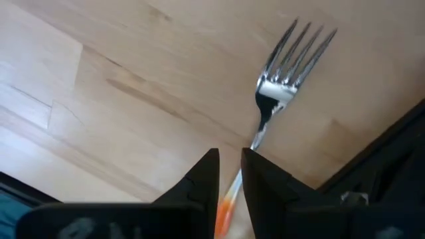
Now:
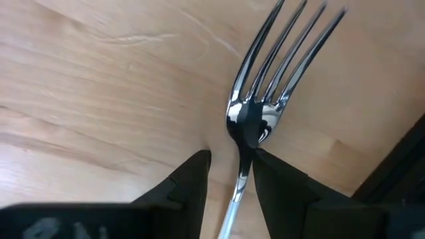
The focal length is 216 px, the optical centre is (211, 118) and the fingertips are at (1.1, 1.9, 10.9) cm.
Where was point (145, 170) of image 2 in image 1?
[194, 121]
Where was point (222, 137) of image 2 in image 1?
[251, 101]
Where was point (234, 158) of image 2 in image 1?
[256, 118]
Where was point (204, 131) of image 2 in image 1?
[239, 95]
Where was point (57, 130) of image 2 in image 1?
[144, 83]
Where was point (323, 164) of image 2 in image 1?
[321, 138]
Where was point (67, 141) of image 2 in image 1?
[148, 90]
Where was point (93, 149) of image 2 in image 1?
[163, 99]
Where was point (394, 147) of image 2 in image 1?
[381, 133]
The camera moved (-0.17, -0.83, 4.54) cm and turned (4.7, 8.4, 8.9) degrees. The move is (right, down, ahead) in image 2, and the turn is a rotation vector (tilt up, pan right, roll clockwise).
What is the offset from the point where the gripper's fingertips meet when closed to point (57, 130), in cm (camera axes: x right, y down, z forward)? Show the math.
Same point in image 1: (144, 83)
Lens distortion: small
Corrected for the turn = (144, 83) rotated by (-4.7, -8.4, -8.9) degrees = (105, 113)
Shift in x = 105 - 57 = 48 px
Pixels from centre = 105 - 211 = -106 px
Depth = (focal length × move right - pixels from centre × move ahead) / shift = (216 × (-0.17) - (-106) × 4.54) / 48 = (-36.72 - (-481.24)) / 48 = 444.52 / 48 = 9.3 cm
Right of the camera = (x - centre x) × depth / focal length = (57 - 211) × 9.3 / 216 = -6.6 cm
Down from the camera = (y - centre y) × depth / focal length = (130 - 118) × 9.3 / 216 = 0.5 cm
From the fingertips = (right, down, depth) - fingertips = (-6.6, 0.5, 9.3) - (1.1, 1.9, 10.9) = (-7.7, -1.4, -1.6) cm
Between the fingers? no
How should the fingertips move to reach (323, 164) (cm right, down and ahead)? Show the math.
Same point in image 1: (321, 138)
Lens distortion: small
Corrected for the turn = (321, 138) rotated by (-4.7, -8.4, -8.9) degrees = (287, 140)
Shift in x = 287 - 323 = -36 px
Pixels from centre = 287 - 211 = 76 px
Depth = (focal length × move right - pixels from centre × move ahead) / shift = (216 × (-0.17) - 76 × 4.54) / (-36) = (-36.72 - 345.04) / (-36) = -381.76 / (-36) = 10.6 cm
Right of the camera = (x - centre x) × depth / focal length = (323 - 211) × 10.6 / 216 = 5.5 cm
Down from the camera = (y - centre y) × depth / focal length = (164 - 118) × 10.6 / 216 = 2.3 cm
From the fingertips = (right, down, depth) - fingertips = (5.5, 2.3, 10.6) - (1.1, 1.9, 10.9) = (4.4, 0.4, -0.3) cm
Between the fingers? maybe
